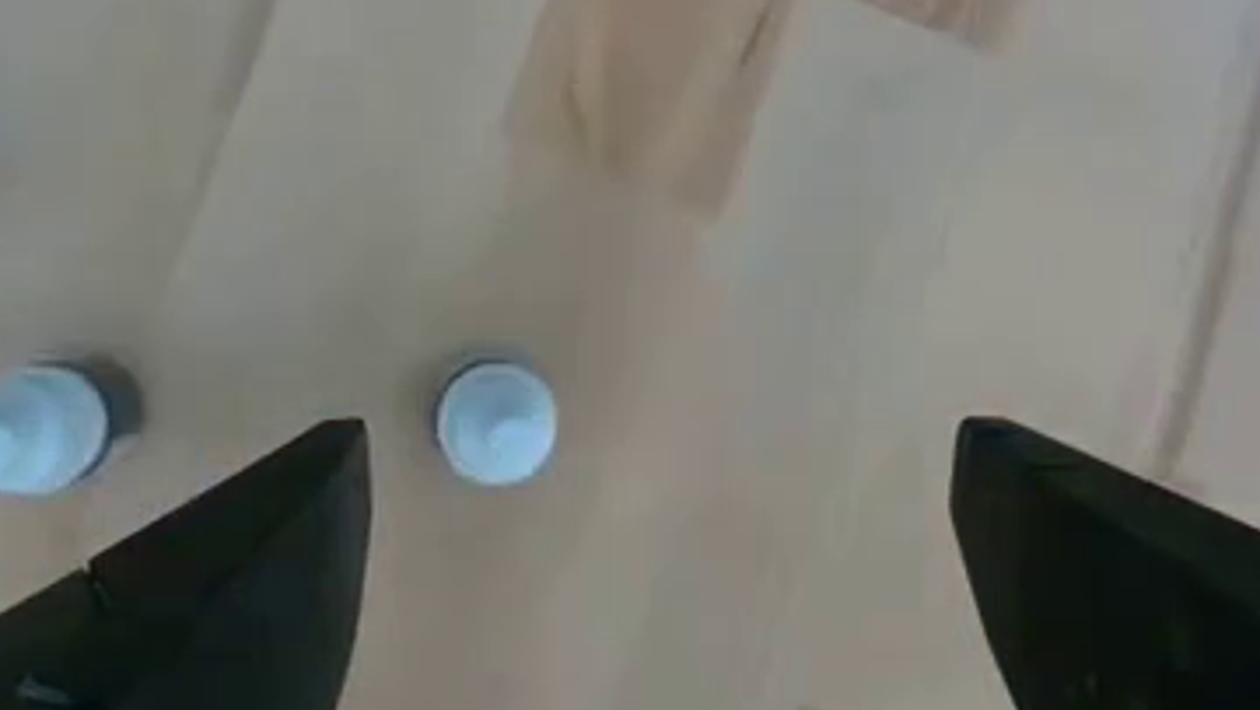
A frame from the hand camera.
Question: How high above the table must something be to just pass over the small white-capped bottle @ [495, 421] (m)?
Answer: 0.038

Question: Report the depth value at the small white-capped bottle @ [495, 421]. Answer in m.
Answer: 0.163

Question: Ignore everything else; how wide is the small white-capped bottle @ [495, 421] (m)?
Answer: 0.018

